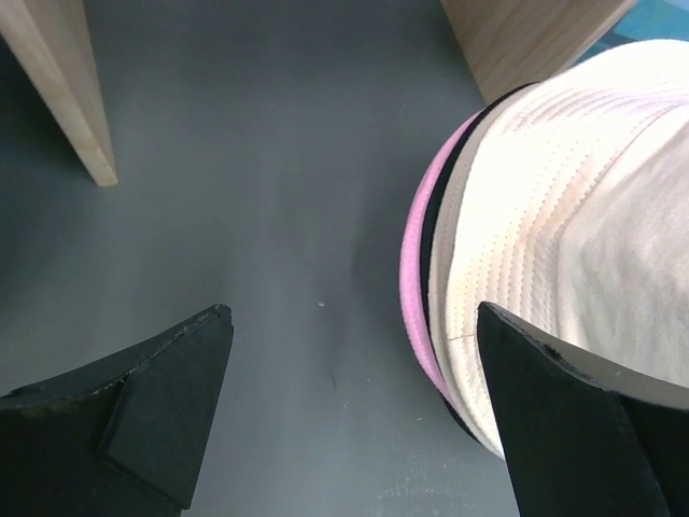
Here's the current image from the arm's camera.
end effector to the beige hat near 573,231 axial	0.053 m.
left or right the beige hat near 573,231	Right.
